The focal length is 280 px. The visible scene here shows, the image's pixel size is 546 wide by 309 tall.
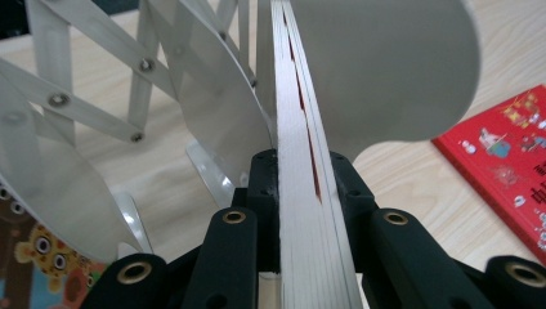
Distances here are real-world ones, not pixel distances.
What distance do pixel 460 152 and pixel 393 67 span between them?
0.607 ft

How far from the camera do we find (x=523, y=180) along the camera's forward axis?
0.818 ft

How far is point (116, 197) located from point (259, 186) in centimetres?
18.3

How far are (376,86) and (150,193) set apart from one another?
0.186m

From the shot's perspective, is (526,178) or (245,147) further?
(526,178)

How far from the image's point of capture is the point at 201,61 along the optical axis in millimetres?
135

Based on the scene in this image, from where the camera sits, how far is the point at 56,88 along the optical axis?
0.475 ft

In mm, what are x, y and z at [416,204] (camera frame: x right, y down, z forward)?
(125, 43, 242)

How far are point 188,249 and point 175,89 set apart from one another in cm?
11.6

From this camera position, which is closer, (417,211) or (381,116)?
(381,116)

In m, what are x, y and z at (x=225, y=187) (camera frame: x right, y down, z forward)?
(-0.039, 0.027, 0.233)

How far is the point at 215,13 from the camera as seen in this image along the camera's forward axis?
17.3 cm

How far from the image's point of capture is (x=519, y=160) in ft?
0.855

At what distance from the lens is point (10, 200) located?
0.128 m

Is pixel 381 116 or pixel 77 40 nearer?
pixel 381 116

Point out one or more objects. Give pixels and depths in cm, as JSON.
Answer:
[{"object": "book", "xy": [303, 213], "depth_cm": 7.1}]

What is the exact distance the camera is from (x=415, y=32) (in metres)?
0.110

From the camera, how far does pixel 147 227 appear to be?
213 millimetres
